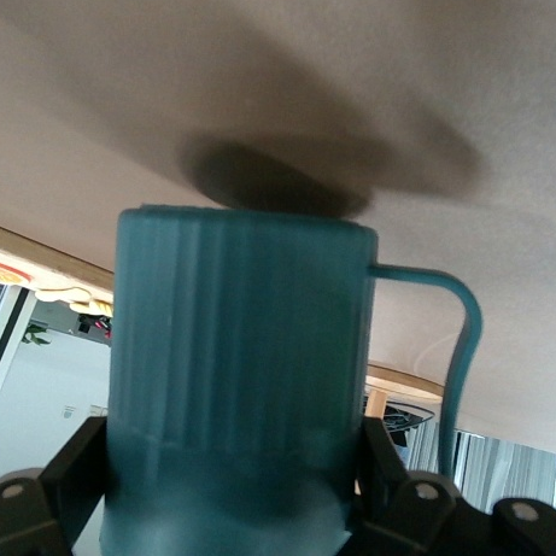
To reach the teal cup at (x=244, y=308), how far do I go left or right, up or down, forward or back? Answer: right: 0.6 centimetres, then up: 5.7 centimetres, then back: 4.5 centimetres
